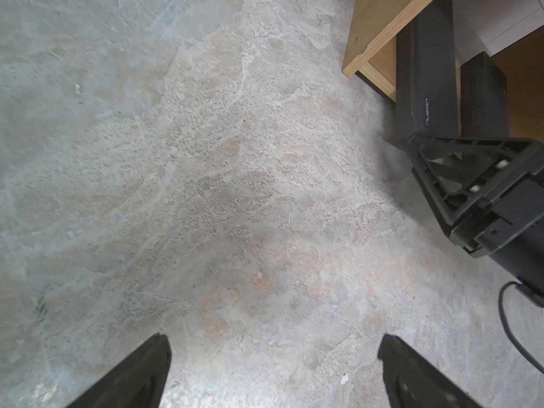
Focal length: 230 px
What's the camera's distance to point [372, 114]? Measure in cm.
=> Approx. 24.7 centimeters.
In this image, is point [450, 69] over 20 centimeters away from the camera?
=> Yes.
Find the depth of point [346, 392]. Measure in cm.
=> Approx. 17.8 centimeters.
